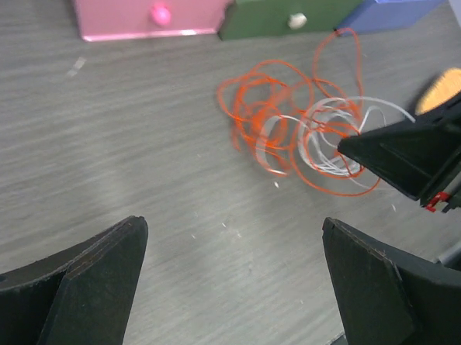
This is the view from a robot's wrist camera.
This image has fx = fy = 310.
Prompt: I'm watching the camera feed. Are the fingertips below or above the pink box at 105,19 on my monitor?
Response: Below.

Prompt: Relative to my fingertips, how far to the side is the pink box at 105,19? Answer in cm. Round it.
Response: 12 cm left.

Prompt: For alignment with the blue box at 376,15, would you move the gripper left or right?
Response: Right.

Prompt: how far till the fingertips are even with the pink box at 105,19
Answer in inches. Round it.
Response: 9 in.

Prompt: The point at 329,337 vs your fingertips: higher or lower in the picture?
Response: Lower.

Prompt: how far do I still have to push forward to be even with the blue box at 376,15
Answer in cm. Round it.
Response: 37 cm.

